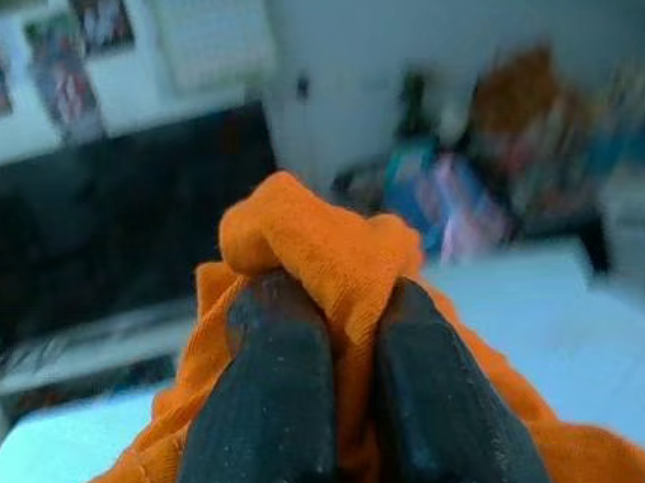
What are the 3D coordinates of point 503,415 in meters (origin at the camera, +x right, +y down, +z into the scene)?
(0.018, 0.018, 0.063)

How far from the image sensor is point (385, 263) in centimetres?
8.5

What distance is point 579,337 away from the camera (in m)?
0.646

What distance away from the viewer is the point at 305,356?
6.6 cm

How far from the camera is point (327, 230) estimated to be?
8.9 centimetres

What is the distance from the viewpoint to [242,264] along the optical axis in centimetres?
9.8

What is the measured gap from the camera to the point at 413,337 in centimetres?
7.0

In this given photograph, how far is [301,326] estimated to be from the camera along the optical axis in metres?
0.071

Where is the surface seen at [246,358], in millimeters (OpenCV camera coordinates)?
(-8, 13, 67)

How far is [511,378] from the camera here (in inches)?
3.68

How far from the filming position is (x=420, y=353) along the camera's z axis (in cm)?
6.8

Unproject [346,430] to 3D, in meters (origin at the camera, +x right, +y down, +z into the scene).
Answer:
(0.003, 0.021, 0.068)
